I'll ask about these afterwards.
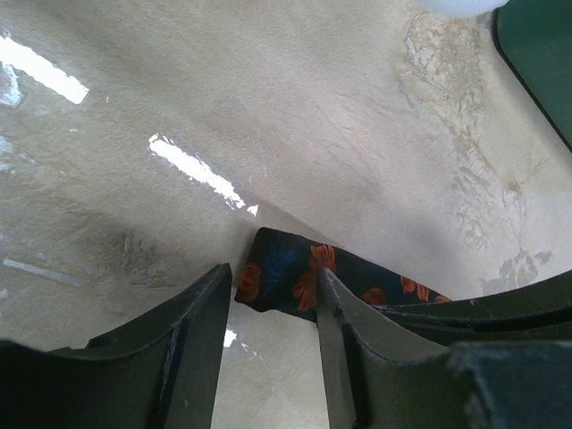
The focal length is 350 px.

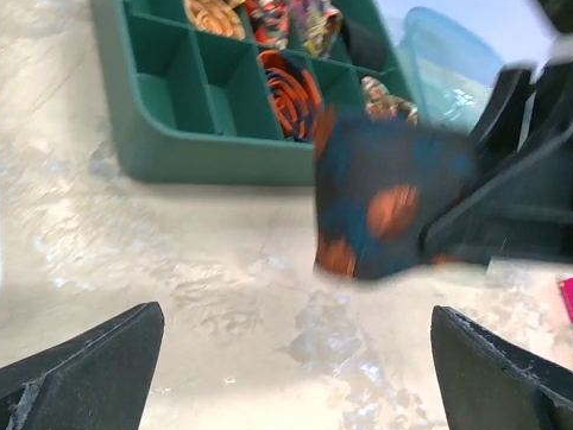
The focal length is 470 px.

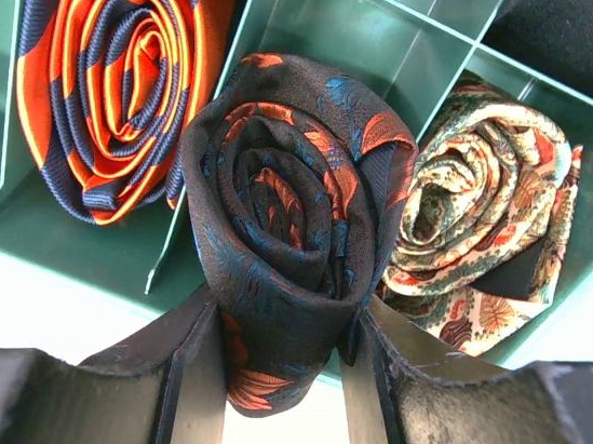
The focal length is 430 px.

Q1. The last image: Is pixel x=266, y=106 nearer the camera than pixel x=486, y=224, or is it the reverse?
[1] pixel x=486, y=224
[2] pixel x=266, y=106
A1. [2] pixel x=266, y=106

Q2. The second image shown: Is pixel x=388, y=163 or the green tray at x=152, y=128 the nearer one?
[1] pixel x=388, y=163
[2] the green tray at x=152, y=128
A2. [1] pixel x=388, y=163

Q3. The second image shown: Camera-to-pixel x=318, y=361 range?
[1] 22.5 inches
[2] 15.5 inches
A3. [2] 15.5 inches

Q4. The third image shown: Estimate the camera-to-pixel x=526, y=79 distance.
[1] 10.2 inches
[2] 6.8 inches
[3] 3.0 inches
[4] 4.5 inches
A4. [2] 6.8 inches

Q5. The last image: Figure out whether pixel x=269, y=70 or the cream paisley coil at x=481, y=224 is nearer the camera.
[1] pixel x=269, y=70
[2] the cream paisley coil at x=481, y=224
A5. [1] pixel x=269, y=70

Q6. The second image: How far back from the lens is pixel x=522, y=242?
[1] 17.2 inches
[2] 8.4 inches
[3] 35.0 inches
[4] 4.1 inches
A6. [2] 8.4 inches

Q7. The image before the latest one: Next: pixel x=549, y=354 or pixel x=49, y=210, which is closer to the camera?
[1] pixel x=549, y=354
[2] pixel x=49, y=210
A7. [2] pixel x=49, y=210

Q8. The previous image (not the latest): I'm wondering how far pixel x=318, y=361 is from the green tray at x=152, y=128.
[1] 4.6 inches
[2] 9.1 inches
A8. [2] 9.1 inches

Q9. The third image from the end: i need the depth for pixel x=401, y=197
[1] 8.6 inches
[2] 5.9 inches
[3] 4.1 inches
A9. [1] 8.6 inches

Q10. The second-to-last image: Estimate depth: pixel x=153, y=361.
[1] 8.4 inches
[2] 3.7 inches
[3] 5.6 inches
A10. [3] 5.6 inches

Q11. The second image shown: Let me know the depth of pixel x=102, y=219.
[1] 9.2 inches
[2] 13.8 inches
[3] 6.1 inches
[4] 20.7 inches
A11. [2] 13.8 inches

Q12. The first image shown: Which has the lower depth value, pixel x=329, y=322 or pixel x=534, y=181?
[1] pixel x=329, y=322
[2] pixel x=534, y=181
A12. [1] pixel x=329, y=322

